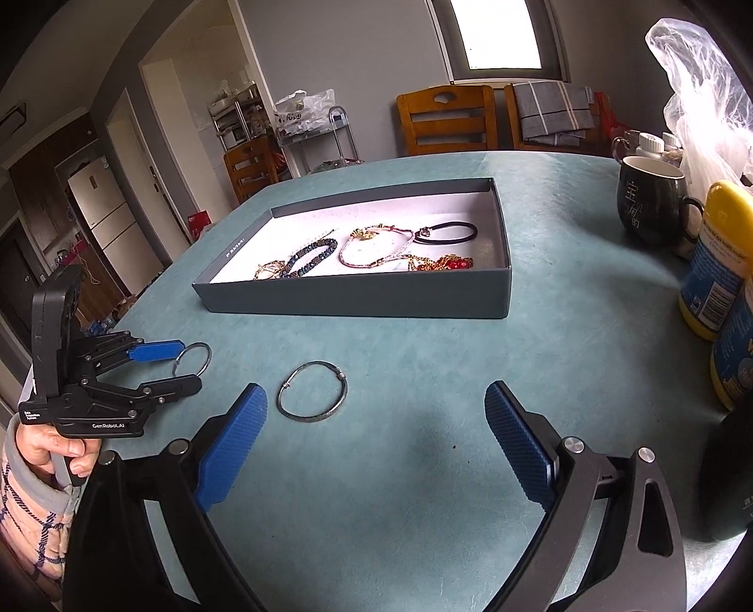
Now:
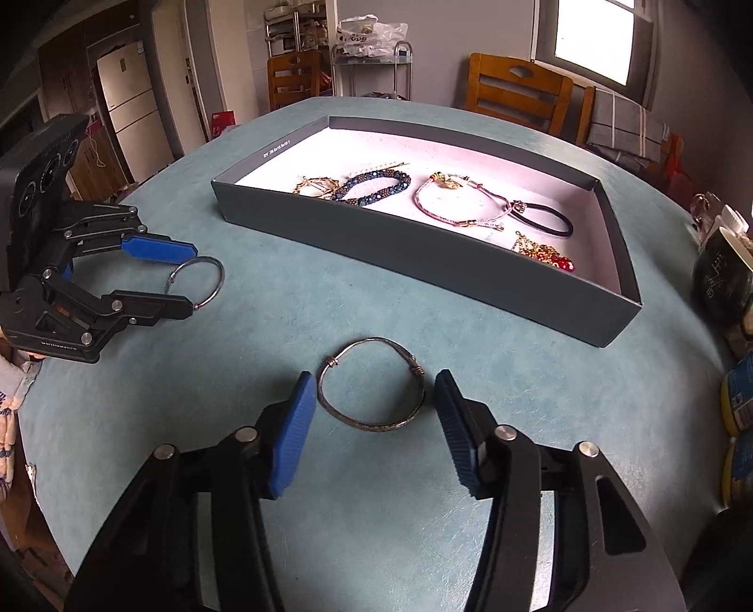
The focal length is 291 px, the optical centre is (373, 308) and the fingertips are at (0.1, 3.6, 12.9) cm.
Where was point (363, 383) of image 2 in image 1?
[307, 393]
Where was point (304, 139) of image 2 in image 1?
[256, 233]
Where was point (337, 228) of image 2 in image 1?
[283, 297]
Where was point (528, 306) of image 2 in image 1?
[421, 308]
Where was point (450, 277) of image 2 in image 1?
[363, 307]
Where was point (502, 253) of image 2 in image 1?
[397, 276]
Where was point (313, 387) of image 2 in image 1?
[261, 400]
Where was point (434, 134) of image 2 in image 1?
[352, 197]
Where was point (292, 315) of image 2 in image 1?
[260, 363]
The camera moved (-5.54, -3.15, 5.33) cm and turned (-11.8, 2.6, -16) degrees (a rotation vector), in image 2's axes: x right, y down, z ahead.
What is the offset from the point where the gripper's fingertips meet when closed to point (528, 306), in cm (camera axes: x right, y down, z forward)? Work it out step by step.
Same point in image 1: (421, 308)
Lens distortion: too large to triangulate
Estimated depth: about 14.0 cm
Right of the camera: about 8.3 cm
Down from the camera: about -0.1 cm
Offset = (right, down, depth) - fingertips = (8.3, -0.1, 14.0) - (0.1, 3.6, 12.9) = (8.2, -3.7, 1.1) cm
Between the fingers? no
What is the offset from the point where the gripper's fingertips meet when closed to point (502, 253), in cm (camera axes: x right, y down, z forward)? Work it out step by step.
Same point in image 1: (397, 276)
Lens distortion: too large to triangulate
Estimated depth: about 12.4 cm
Right of the camera: about 6.0 cm
Down from the camera: about -2.6 cm
Offset = (right, down, depth) - fingertips = (6.0, -2.6, 12.4) - (0.1, 3.6, 12.9) = (5.9, -6.2, -0.5) cm
Between the fingers? no
